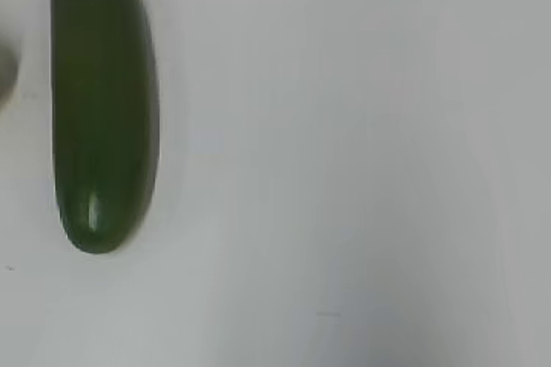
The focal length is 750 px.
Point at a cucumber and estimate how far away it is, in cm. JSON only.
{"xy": [103, 86], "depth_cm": 35.0}
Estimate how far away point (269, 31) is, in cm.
39.9
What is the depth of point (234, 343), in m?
0.341
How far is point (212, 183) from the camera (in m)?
0.370
